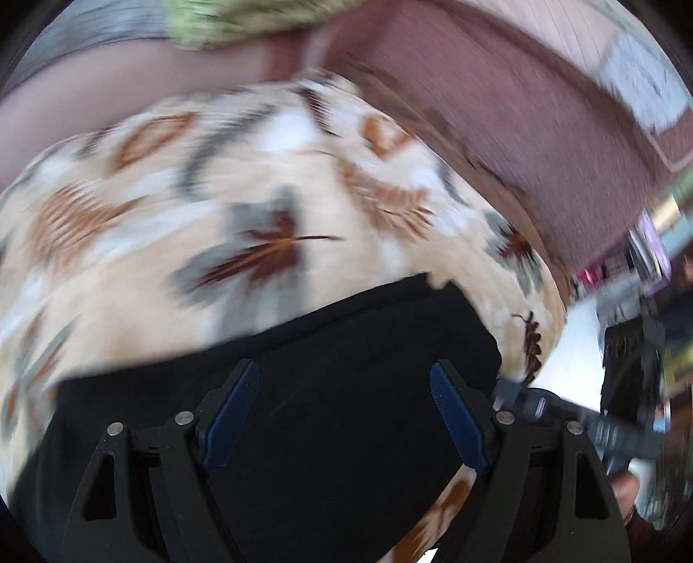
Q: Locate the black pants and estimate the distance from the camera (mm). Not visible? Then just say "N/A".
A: [312, 390], 162 millimetres
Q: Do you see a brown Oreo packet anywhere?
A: nope
